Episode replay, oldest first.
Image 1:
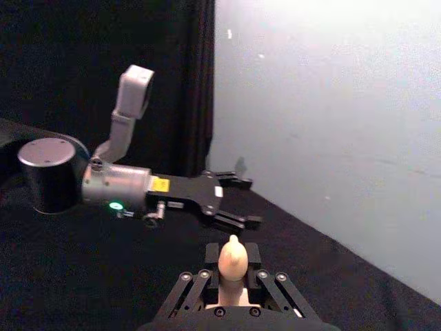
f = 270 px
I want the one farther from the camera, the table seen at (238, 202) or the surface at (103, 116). The surface at (103, 116)
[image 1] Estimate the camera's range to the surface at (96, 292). 0.375 m
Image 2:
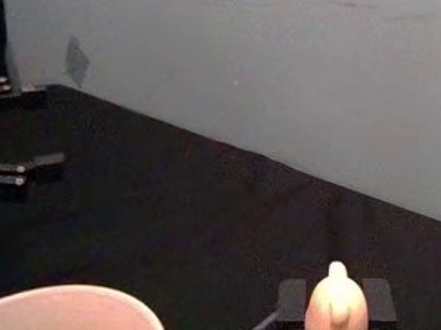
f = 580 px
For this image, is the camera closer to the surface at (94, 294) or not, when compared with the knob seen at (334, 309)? No
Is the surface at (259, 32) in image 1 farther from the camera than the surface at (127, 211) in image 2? Yes
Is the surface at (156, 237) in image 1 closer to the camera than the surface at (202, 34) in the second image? Yes
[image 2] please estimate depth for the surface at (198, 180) 0.589 m
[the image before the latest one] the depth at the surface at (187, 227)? 0.551 m
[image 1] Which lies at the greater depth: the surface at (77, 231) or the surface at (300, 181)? The surface at (300, 181)
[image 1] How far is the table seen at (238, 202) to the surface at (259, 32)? 0.458 m
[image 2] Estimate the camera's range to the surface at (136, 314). 0.315 m
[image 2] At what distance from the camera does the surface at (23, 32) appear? 0.970 m
